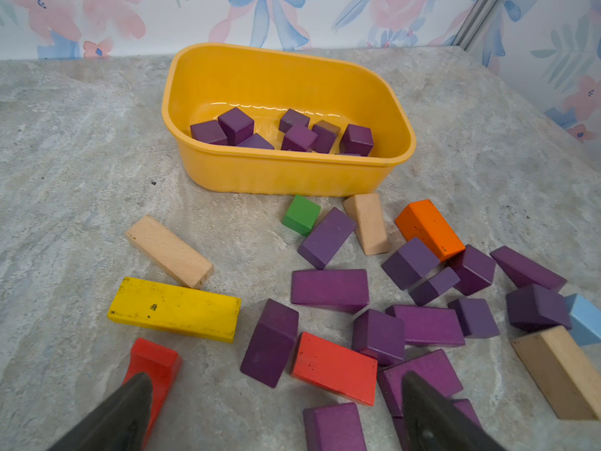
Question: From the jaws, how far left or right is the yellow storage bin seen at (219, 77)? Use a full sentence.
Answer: Lining my fingers up with the yellow storage bin takes a sideways move of 2.7 in left.

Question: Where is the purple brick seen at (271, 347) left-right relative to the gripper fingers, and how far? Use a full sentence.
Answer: In the left-right direction, the purple brick seen at (271, 347) is displaced from the claw by 0.2 in left.

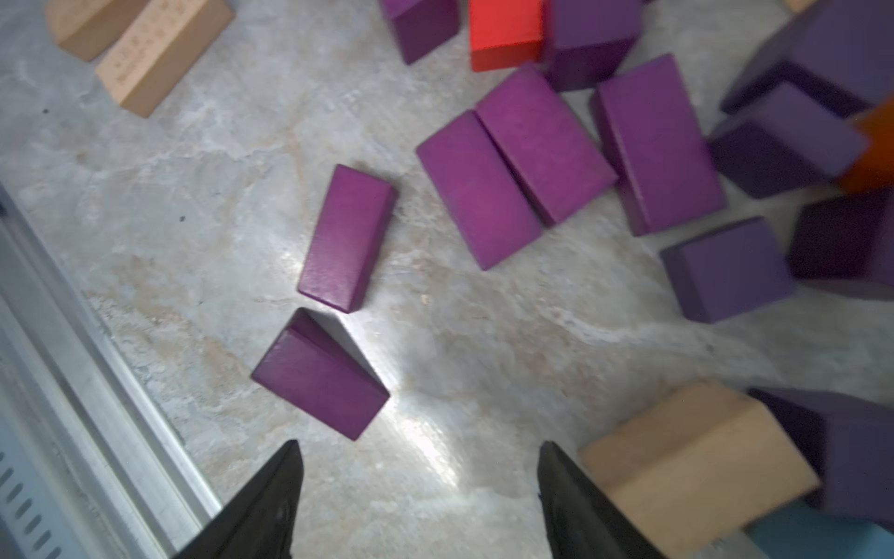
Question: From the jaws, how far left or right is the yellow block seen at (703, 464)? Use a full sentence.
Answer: Lining my fingers up with the yellow block seen at (703, 464) takes a sideways move of 4.1 in right.

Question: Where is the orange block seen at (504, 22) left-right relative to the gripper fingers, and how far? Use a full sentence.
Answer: In the left-right direction, the orange block seen at (504, 22) is displaced from the claw by 1.3 in right.

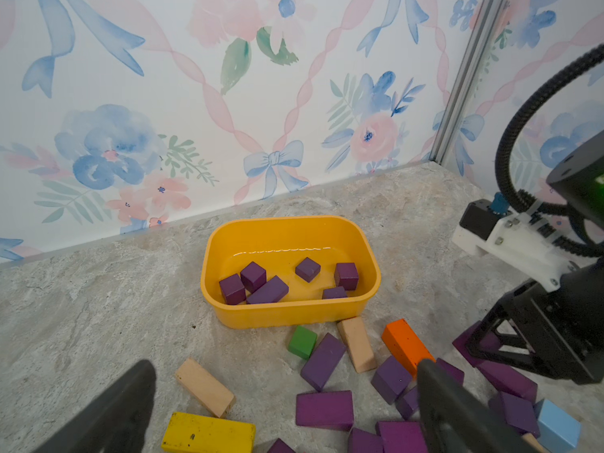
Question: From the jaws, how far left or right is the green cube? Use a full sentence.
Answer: Lining my fingers up with the green cube takes a sideways move of 0.9 in right.

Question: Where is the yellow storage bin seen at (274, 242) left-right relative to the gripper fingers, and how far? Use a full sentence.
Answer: In the left-right direction, the yellow storage bin seen at (274, 242) is displaced from the claw by 0.8 in left.

